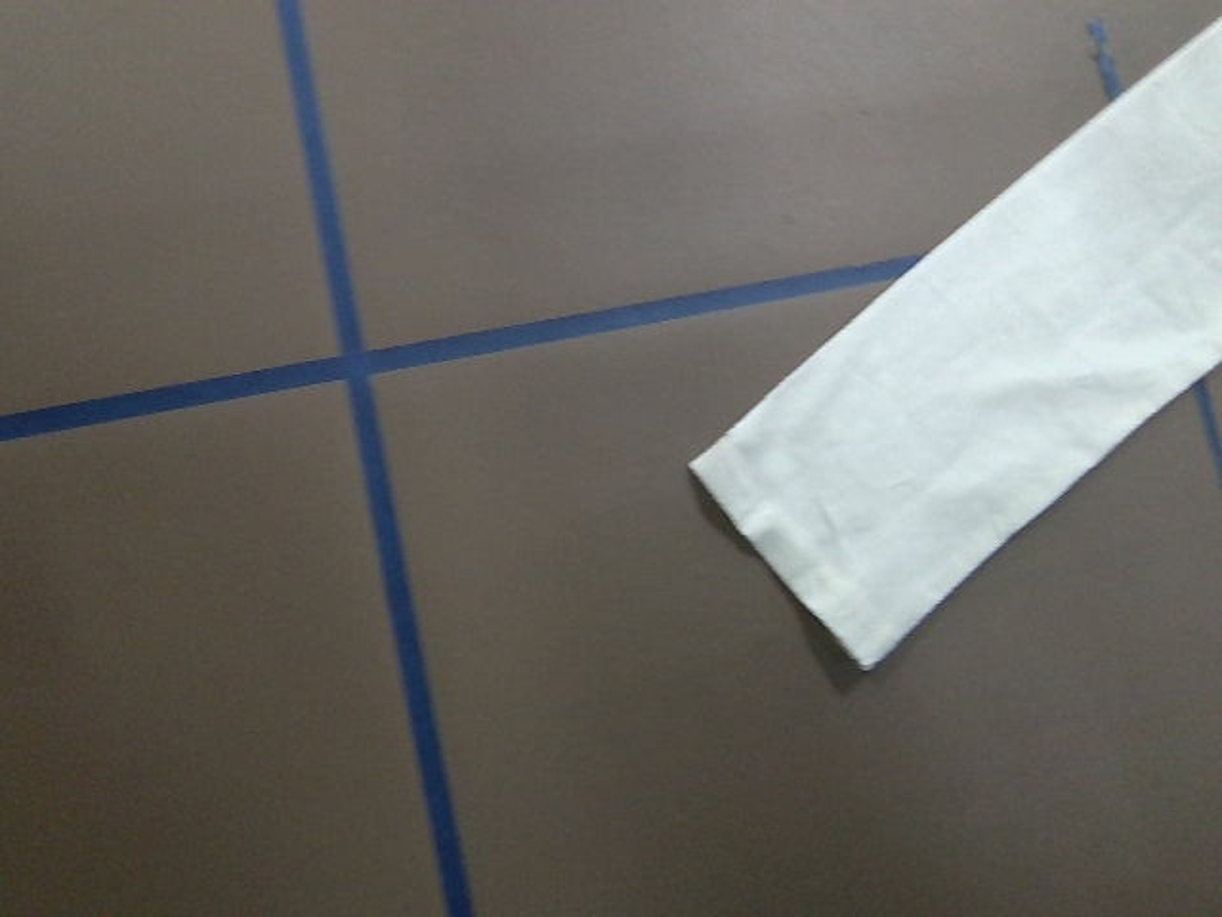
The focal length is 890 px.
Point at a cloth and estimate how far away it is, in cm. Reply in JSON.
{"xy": [1062, 316], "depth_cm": 43.2}
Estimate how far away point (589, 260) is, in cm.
39.0
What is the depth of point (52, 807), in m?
0.319
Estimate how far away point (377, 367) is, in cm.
36.5
